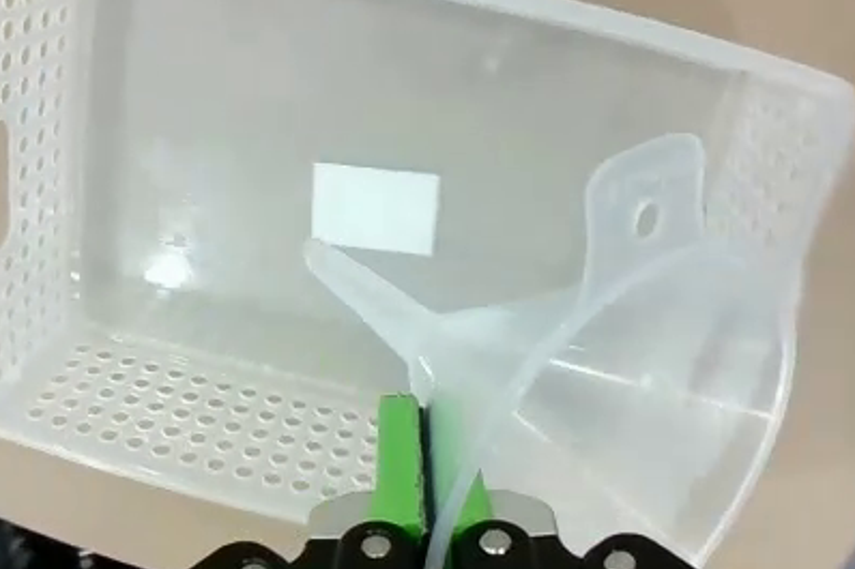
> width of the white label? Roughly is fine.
3 cm.
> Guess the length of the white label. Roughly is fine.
5 cm.
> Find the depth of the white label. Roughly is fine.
31 cm.
